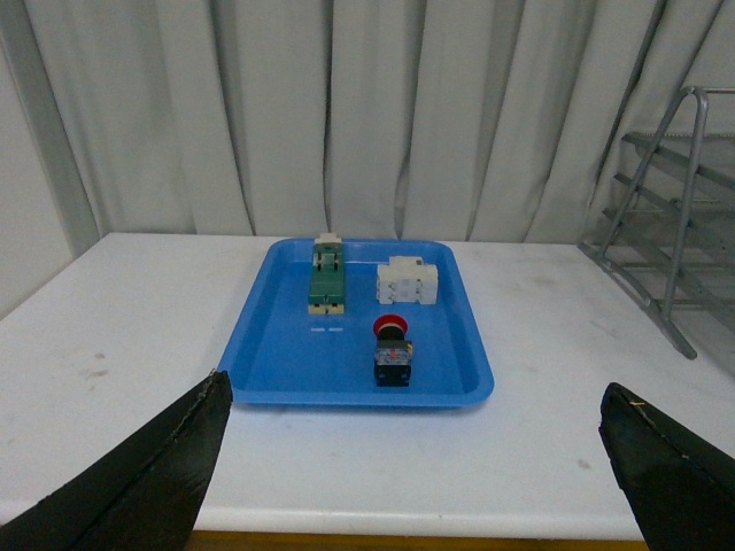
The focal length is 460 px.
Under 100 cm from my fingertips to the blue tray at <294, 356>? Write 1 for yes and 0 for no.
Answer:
1
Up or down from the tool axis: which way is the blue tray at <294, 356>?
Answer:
down
